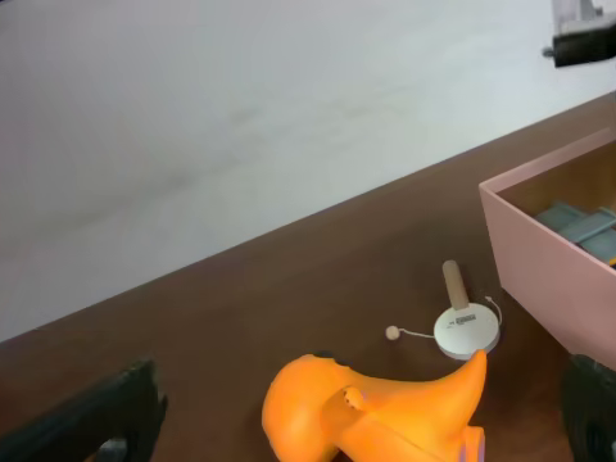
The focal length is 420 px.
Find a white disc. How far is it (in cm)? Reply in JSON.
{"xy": [467, 327], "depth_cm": 32.3}
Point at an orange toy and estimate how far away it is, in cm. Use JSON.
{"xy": [390, 421], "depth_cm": 21.7}
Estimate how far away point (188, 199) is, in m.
0.592
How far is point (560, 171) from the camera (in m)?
0.321
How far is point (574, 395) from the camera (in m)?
0.090
